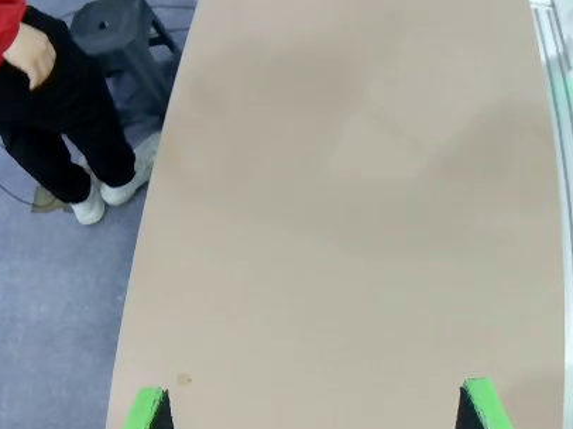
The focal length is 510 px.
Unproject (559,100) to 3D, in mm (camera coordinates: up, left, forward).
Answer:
(230, -523, 879)

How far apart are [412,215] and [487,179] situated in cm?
12.5

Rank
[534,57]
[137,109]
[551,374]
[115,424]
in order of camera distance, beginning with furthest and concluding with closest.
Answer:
[137,109] → [534,57] → [115,424] → [551,374]

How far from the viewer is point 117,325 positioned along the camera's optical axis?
161.4 cm

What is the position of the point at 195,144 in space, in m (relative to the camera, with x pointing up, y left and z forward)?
(0.107, 0.138, 0.766)

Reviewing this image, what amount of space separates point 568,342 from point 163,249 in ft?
2.114

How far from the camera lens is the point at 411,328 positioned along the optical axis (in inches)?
24.65

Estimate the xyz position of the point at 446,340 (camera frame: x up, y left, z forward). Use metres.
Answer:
(-0.159, -0.203, 0.615)

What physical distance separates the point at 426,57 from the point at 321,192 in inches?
11.58

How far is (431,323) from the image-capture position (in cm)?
62.5

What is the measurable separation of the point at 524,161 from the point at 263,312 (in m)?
0.433

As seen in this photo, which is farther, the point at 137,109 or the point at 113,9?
the point at 137,109

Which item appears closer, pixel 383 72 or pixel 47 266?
pixel 383 72

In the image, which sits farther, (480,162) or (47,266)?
(47,266)

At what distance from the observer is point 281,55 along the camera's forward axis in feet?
2.659

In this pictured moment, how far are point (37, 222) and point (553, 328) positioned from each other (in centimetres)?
176.7

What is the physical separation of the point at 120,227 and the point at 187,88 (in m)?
1.052

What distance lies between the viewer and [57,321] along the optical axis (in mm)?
1642

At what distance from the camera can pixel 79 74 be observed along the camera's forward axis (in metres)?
1.141

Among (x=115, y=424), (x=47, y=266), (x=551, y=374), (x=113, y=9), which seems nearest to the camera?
(x=551, y=374)

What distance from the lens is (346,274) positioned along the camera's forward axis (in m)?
0.663

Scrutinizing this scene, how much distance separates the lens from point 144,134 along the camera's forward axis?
186.5 cm

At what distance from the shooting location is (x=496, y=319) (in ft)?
2.022
